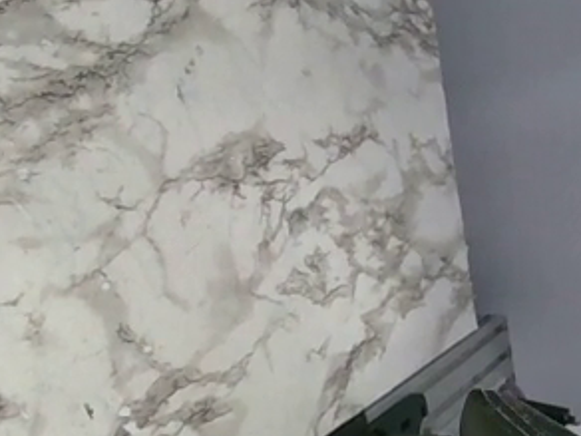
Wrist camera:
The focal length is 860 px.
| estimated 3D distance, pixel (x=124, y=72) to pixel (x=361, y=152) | 266mm |
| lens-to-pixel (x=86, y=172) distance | 447mm |
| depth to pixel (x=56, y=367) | 415mm |
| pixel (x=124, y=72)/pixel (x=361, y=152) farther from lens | Pixel (x=361, y=152) |
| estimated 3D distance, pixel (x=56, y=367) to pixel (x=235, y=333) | 146mm |
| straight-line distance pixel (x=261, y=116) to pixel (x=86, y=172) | 170mm |
